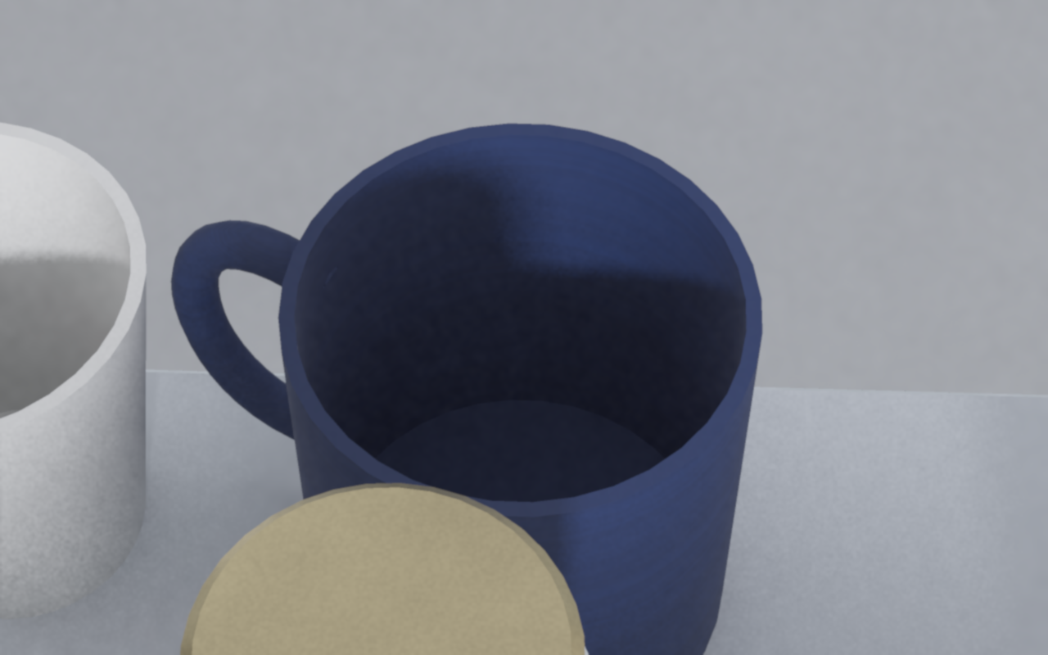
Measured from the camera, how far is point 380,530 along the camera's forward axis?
33.5 centimetres

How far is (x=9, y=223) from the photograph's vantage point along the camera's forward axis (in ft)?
1.565

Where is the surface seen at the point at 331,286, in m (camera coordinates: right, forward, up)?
(-0.038, 0.447, 0.008)

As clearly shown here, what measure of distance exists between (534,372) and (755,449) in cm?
5.4

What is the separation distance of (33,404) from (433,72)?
43.06 inches

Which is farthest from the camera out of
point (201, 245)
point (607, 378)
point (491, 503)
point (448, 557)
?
point (607, 378)

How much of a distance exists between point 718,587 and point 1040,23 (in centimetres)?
112.6

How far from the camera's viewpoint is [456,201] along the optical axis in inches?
18.06

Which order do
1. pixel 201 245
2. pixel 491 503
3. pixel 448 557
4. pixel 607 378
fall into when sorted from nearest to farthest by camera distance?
pixel 448 557 → pixel 491 503 → pixel 201 245 → pixel 607 378

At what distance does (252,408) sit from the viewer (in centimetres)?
49.3

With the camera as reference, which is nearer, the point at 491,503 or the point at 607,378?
the point at 491,503

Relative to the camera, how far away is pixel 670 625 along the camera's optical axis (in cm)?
45.3

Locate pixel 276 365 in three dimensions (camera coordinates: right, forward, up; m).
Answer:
(-0.149, 1.362, -0.023)

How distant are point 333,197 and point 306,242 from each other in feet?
0.039

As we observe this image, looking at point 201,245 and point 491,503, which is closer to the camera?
point 491,503

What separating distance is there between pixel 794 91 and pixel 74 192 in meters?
1.071

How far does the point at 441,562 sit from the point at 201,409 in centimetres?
20.4

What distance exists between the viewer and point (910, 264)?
1.407m

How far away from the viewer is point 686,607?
45.3 cm

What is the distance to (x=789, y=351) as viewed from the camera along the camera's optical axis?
136.9 cm

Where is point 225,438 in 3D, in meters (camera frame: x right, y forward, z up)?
(-0.069, 0.521, -0.026)

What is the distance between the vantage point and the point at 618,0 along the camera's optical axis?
1.536m

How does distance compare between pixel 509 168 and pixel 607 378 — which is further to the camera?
pixel 607 378
